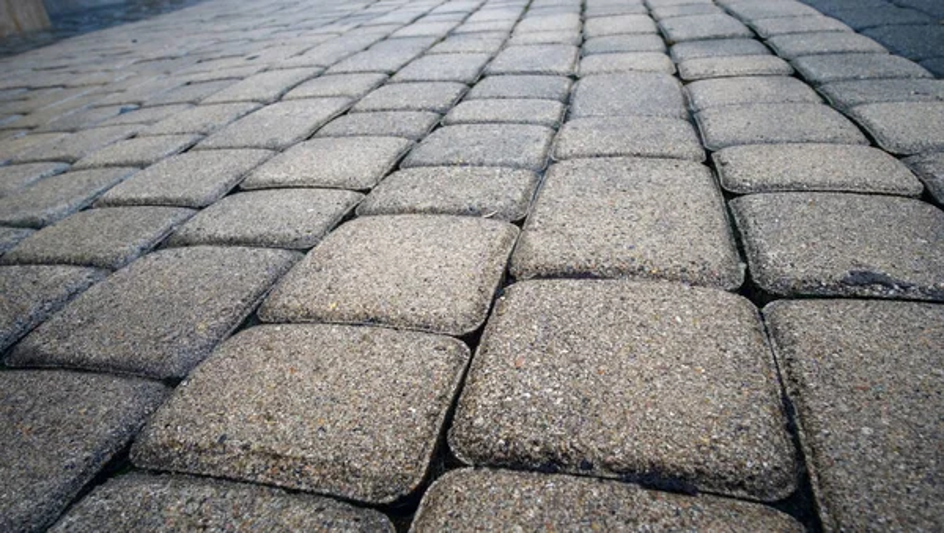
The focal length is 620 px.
Please tell me the depth of the spot at pixel column 649, row 261 as seen from the camera. roughly 30.8 cm
How far off is the square paving stone at pixel column 628, row 387 from whoever took this picture? roughly 23.9 cm
Would you say the spot at pixel column 257, row 272 or the spot at pixel column 628, row 381 is farther from the camera? the spot at pixel column 257, row 272
i need the depth for the spot at pixel column 564, row 327 roughly 27.0 cm
